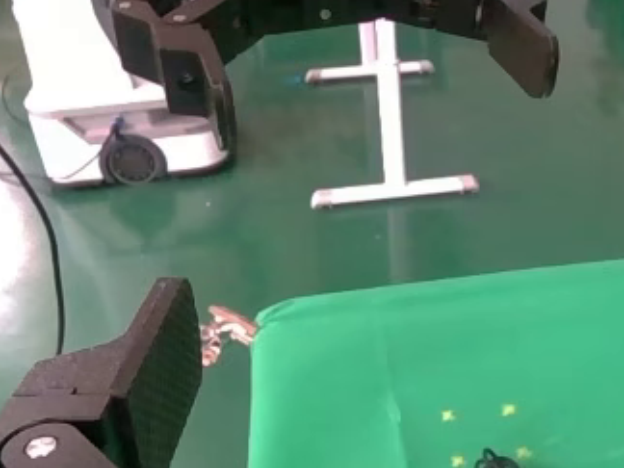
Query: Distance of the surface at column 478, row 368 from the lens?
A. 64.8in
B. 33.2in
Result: B. 33.2in
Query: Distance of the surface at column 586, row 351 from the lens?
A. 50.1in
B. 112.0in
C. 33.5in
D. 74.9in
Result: C. 33.5in
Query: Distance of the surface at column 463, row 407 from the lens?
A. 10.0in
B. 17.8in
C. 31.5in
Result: C. 31.5in
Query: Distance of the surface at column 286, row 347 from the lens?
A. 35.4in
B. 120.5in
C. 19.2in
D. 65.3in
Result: A. 35.4in
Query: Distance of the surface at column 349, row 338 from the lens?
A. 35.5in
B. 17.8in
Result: A. 35.5in
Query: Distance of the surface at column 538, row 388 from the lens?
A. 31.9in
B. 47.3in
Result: A. 31.9in
